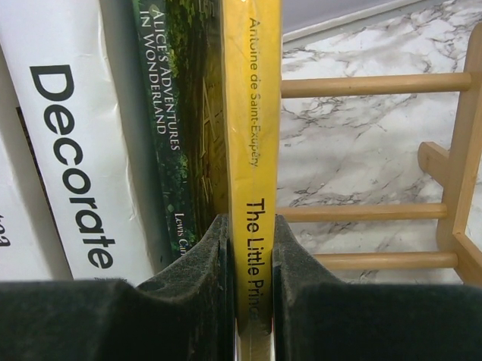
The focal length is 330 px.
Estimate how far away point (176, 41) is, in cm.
12.3
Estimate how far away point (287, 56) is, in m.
0.445
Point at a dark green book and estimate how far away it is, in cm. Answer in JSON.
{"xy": [176, 20], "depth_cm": 12.2}
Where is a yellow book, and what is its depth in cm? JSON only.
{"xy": [250, 12], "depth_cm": 7.3}
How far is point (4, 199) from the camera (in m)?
0.137
